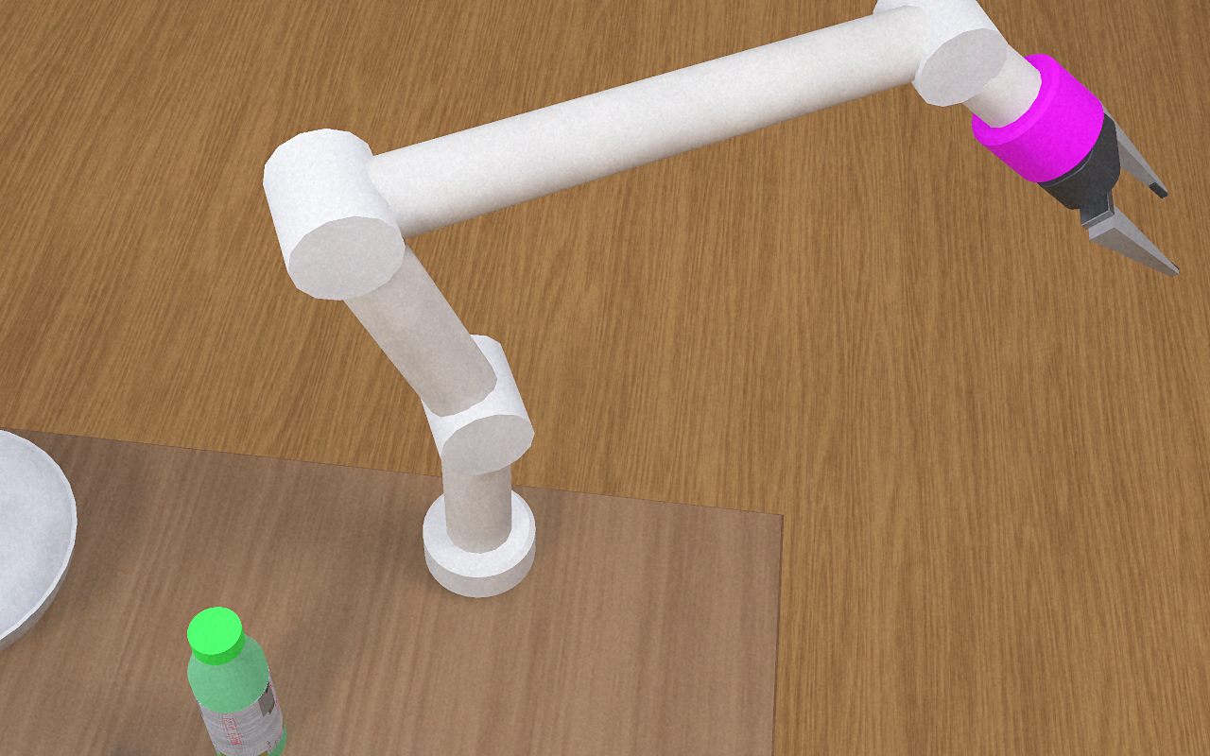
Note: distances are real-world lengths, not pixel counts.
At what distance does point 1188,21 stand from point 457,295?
57.11 inches

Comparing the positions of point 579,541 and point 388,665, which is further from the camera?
point 579,541

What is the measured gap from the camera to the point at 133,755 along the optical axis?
0.958 meters

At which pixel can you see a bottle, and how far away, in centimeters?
(233,687), 87.1 centimeters

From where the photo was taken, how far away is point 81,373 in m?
2.137

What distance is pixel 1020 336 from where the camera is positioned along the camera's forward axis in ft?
7.382

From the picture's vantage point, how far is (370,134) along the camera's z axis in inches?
96.84

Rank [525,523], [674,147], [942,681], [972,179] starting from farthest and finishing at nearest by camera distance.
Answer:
[972,179] > [942,681] > [525,523] > [674,147]

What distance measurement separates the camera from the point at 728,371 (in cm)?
218.7

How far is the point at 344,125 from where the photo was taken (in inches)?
97.29

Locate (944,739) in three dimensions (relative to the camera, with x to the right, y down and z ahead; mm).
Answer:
(414, 441, 1847)

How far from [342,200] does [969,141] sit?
1946 mm

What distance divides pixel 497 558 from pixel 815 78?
382 millimetres

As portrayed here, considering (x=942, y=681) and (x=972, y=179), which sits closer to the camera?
(x=942, y=681)

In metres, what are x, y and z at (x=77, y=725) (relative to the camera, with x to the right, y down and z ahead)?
(-0.337, 0.222, 0.969)

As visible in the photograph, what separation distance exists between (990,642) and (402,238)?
1383 mm

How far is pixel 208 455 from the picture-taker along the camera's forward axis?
110.1cm

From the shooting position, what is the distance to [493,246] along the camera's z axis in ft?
7.610
